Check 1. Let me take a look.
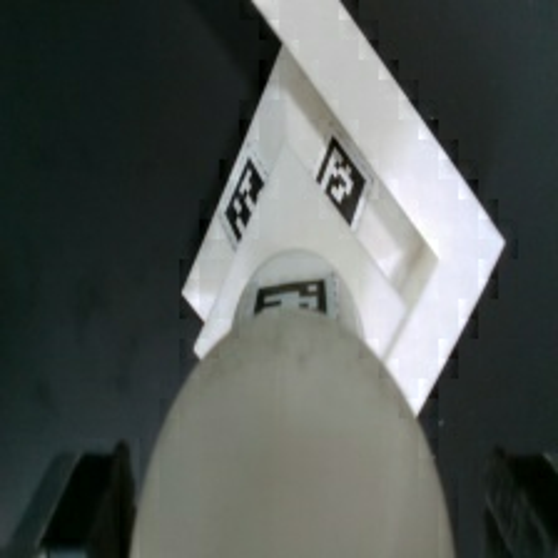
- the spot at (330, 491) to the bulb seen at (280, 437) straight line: 1 centimeter
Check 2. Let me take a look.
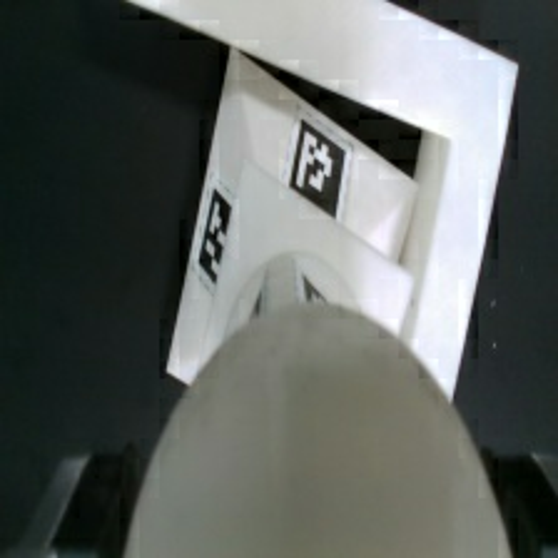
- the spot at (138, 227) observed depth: 18 centimeters
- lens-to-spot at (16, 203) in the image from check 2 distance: 17 centimeters
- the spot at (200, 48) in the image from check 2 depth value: 17 centimeters
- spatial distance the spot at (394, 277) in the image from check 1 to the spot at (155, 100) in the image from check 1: 13 centimeters
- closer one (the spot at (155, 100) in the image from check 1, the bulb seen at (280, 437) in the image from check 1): The bulb seen at (280, 437) in the image from check 1
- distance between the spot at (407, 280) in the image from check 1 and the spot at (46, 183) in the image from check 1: 18 centimeters
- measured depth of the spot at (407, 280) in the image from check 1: 18 centimeters
